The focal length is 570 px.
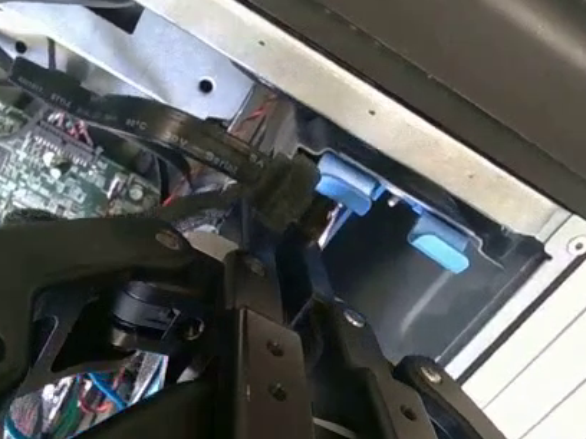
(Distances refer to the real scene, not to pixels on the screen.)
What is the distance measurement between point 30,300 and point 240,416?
3.4cm

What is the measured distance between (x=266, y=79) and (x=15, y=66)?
7.4 centimetres

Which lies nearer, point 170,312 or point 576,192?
point 170,312

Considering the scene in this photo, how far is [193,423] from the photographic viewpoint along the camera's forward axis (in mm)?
79

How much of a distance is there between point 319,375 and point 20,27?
243 millimetres

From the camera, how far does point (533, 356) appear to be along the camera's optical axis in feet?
1.174

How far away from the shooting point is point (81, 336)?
0.325 ft

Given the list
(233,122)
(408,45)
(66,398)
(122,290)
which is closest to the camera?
(122,290)

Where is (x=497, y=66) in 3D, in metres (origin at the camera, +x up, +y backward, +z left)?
(0.032, -0.126, -0.043)

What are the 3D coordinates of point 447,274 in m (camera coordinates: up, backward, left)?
(-0.018, -0.190, -0.050)

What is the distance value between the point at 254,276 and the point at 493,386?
30.0cm

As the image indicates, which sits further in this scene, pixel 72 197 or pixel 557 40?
pixel 72 197

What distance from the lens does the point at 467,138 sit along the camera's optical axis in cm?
13.3

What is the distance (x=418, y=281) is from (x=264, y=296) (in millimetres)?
106

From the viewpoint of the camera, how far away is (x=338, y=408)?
0.339ft

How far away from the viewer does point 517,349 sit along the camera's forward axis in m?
0.357

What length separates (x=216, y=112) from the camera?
199mm

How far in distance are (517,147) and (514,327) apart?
51 millimetres

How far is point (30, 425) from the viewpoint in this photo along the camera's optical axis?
0.273 metres

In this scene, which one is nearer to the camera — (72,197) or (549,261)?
(549,261)

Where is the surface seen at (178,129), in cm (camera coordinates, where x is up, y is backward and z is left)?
(1.8, -11.3, 2.3)

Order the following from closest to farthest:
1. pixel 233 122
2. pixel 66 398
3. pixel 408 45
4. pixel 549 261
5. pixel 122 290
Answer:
pixel 122 290 < pixel 408 45 < pixel 549 261 < pixel 233 122 < pixel 66 398

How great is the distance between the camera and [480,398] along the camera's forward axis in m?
0.370
